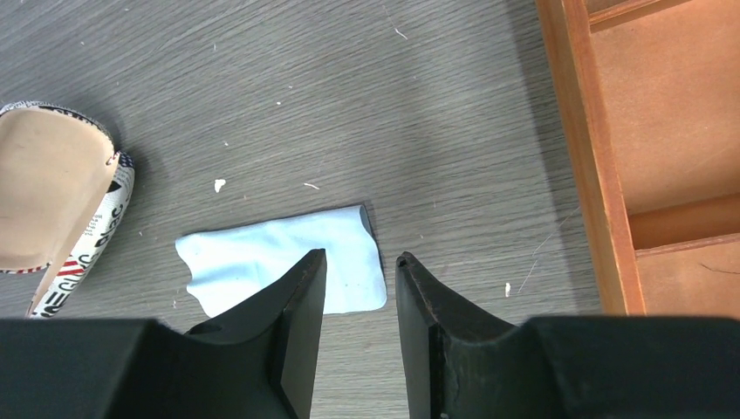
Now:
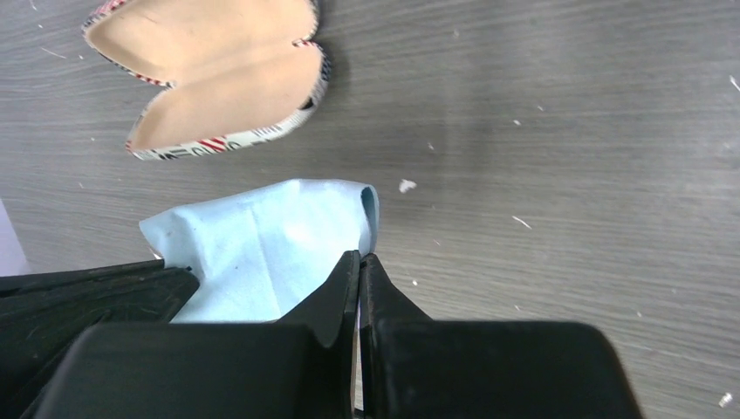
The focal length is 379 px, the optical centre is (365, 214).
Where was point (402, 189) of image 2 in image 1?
[217, 189]
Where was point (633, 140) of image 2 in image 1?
[358, 92]
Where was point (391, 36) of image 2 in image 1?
[171, 61]
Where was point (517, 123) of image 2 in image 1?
[279, 104]
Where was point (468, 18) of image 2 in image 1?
[219, 33]
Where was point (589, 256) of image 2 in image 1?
[368, 198]
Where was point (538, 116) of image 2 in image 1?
[291, 93]
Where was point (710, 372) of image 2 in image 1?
[487, 268]
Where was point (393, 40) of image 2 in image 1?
[174, 64]
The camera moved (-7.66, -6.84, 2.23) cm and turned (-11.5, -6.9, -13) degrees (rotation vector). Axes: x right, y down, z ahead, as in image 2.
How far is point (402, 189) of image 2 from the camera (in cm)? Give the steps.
In image 1: (217, 189)
Lens distortion: small
Without the rotation = (217, 189) rotated by (11.5, 6.9, 13) degrees = (280, 85)
Parallax in x = 280 - 402 = -122 px
Pixels from centre = 280 - 365 = -85 px
Depth = (focal length × move right - pixels from centre × move ahead) / parallax = (379 × (-7.66) - (-85) × 2.23) / (-122) = (-2903.14 - (-189.55)) / (-122) = -2713.59 / (-122) = 22.2 cm
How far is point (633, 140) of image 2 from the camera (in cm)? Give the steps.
In image 1: (358, 92)
Lens distortion: small
Without the rotation = (358, 92) rotated by (11.5, 6.9, 13) degrees = (445, 7)
Parallax in x = 445 - 633 = -188 px
Pixels from centre = 445 - 365 = 80 px
Depth = (focal length × move right - pixels from centre × move ahead) / parallax = (379 × (-7.66) - 80 × 2.23) / (-188) = (-2903.14 - 178.4) / (-188) = -3081.54 / (-188) = 16.4 cm
